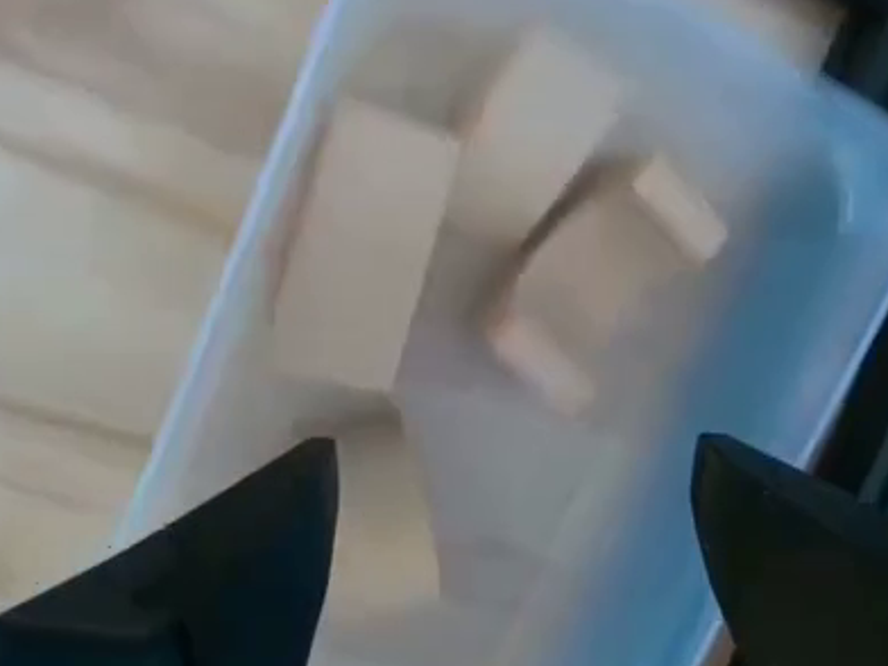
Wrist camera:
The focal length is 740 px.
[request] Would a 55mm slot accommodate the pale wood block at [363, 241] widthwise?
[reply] Yes
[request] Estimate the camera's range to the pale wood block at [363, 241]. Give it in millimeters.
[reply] The depth is 158mm.
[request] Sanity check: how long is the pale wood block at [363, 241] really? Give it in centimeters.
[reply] 5.8cm end to end.
